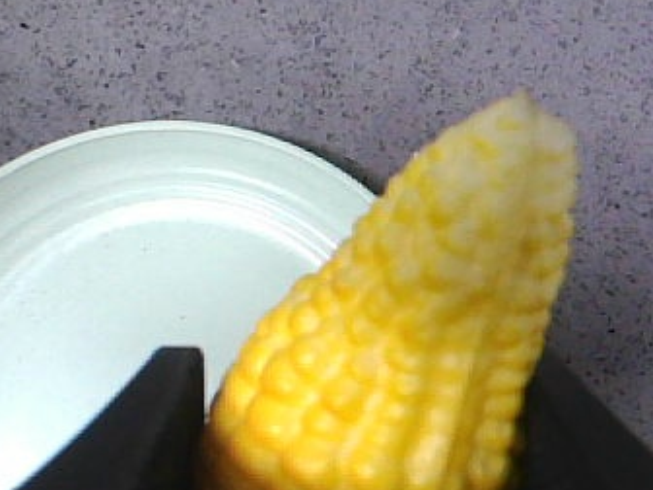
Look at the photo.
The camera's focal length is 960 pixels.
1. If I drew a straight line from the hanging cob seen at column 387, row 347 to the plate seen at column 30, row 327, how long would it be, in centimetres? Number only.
25.2
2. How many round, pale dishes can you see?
Just one
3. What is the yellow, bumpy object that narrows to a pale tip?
It is an ear of corn.
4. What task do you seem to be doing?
Moving corn to or from a plate
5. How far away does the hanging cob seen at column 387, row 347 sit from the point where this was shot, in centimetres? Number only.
9.8
